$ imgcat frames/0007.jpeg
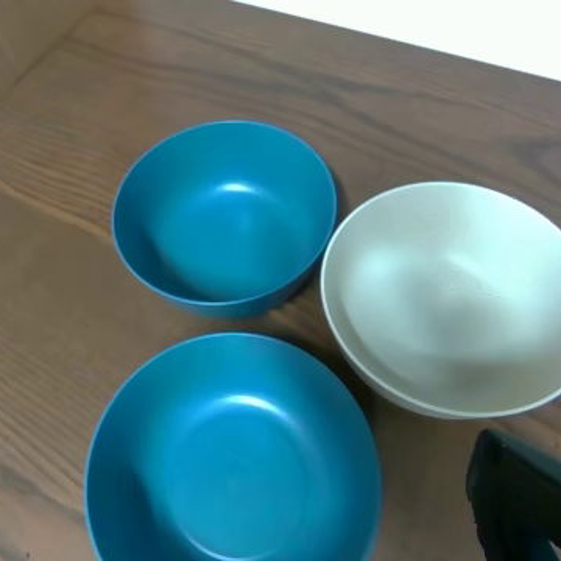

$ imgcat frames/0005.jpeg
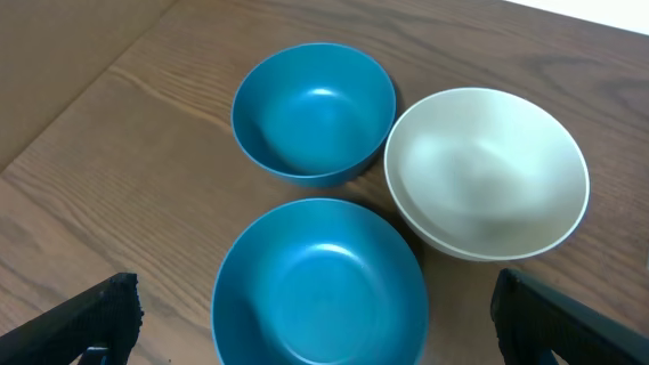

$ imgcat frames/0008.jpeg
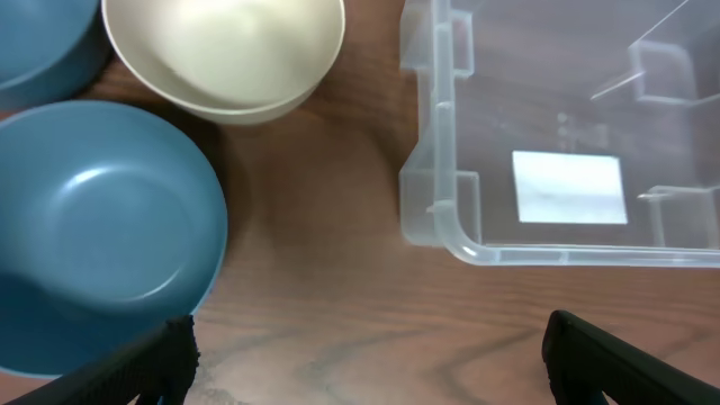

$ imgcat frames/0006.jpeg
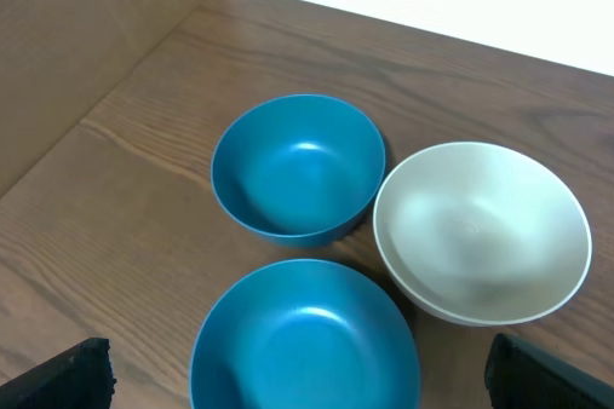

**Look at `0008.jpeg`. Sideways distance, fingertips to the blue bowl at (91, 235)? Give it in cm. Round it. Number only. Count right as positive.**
-20

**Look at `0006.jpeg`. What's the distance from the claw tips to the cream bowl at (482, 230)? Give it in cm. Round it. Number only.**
35

